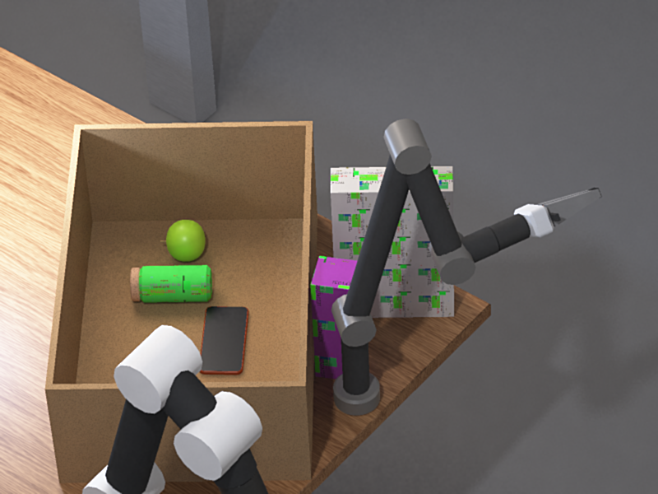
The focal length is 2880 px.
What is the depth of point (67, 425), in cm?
447.7
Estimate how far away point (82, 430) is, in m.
4.484
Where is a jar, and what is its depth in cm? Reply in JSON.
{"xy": [171, 283], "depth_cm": 480.3}
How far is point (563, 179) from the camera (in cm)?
592.8
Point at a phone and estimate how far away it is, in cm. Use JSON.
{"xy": [224, 340], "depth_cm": 476.7}
